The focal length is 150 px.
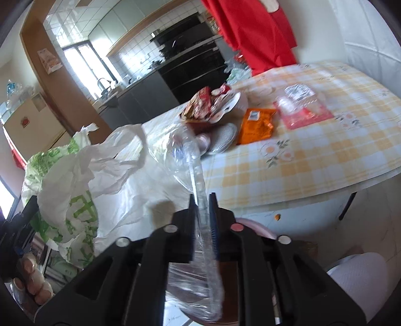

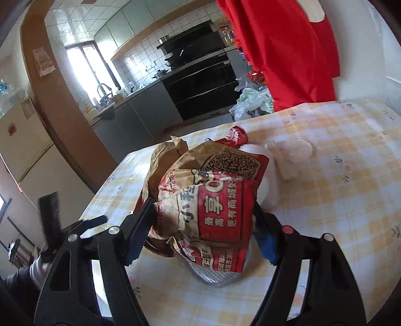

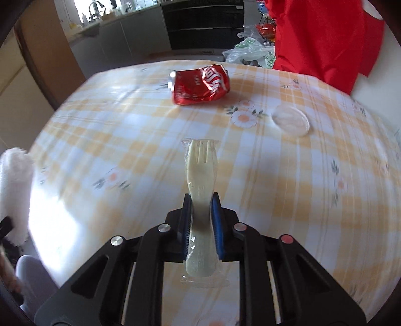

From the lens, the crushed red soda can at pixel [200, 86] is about 23.1 centimeters away.
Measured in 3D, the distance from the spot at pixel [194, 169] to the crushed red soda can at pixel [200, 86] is 16.0 centimeters.
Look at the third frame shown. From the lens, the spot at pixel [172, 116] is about 24.2 centimeters away.
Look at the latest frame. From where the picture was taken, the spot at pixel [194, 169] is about 13.2 centimeters away.
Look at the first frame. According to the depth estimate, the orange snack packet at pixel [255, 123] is 32.7 centimeters from the camera.
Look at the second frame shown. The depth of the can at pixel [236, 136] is 34.7 centimeters.
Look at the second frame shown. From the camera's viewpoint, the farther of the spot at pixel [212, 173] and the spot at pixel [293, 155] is the spot at pixel [293, 155].
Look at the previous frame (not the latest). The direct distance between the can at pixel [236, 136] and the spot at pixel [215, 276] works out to 28.5 centimeters.
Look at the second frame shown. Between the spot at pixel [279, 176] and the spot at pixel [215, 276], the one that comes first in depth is the spot at pixel [215, 276].
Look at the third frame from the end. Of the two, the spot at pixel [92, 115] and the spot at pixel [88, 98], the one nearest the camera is the spot at pixel [92, 115].
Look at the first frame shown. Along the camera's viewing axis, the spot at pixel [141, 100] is 195.4 centimeters out.
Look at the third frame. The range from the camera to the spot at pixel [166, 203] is 16.7 centimeters.
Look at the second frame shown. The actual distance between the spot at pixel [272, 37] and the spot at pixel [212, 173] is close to 42.6 centimeters.
